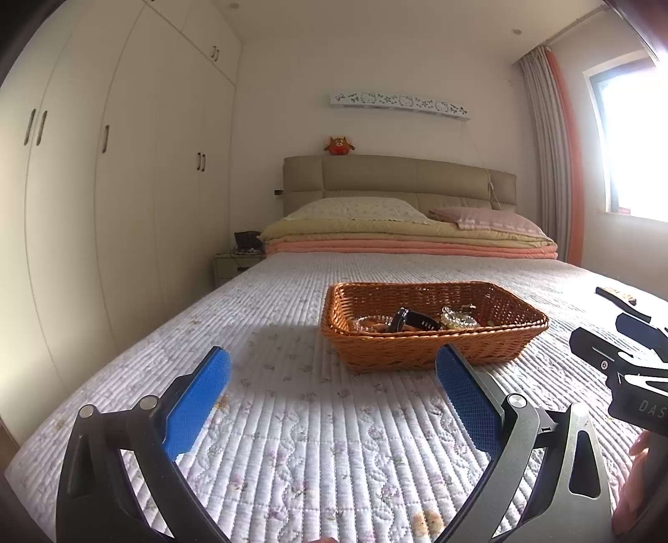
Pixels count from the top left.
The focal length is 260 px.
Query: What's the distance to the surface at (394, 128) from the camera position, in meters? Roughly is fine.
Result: 1.74 m.
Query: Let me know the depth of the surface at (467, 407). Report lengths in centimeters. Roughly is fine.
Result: 8 cm.
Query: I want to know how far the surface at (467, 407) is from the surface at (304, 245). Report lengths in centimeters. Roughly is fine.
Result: 115 cm.
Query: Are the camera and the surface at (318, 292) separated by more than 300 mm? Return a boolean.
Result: True
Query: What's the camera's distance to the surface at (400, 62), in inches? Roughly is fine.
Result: 62 in.
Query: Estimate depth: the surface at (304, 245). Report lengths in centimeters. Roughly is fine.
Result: 120 cm.
